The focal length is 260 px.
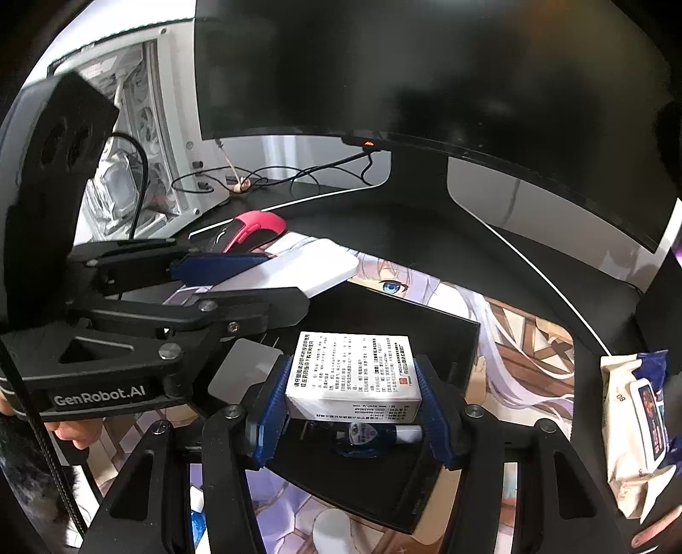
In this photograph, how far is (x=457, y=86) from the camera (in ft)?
0.47

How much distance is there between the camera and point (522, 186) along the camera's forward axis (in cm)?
30.9

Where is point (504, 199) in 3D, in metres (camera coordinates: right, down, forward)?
(0.237, -0.151, 0.340)

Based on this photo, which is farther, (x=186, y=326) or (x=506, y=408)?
(x=506, y=408)

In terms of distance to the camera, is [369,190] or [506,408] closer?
[506,408]

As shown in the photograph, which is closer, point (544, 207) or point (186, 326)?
point (186, 326)

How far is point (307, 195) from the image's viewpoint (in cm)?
45.6

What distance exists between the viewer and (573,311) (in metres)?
0.21

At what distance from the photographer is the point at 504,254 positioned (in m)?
0.29

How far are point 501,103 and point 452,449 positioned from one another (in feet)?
0.74

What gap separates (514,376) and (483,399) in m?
0.04

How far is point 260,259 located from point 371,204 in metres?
0.30

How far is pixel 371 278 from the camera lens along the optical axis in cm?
27.8

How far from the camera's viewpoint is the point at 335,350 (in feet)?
0.38

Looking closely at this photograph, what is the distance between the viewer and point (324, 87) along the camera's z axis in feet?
0.64

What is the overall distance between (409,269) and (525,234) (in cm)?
24.2

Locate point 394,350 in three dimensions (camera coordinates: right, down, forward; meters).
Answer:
(0.019, 0.025, 0.117)
